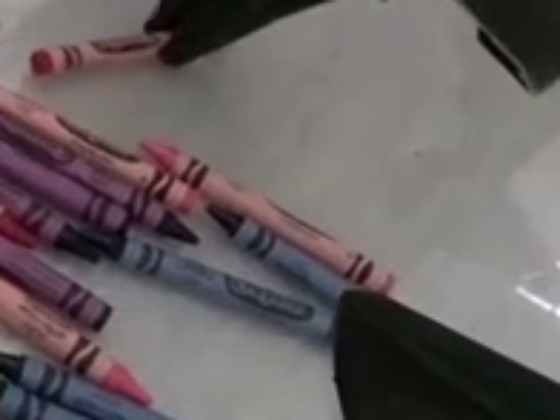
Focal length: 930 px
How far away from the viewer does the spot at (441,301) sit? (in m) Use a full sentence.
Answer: The spot at (441,301) appears at a camera distance of 0.32 m.
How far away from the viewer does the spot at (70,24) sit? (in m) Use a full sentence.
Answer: The spot at (70,24) appears at a camera distance of 0.31 m.
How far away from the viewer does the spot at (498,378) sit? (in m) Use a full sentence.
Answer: The spot at (498,378) appears at a camera distance of 0.09 m.
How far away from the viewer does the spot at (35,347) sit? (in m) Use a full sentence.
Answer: The spot at (35,347) appears at a camera distance of 0.22 m.
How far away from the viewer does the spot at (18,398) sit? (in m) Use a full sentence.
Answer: The spot at (18,398) appears at a camera distance of 0.21 m.
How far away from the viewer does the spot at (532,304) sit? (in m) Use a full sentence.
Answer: The spot at (532,304) appears at a camera distance of 0.35 m.
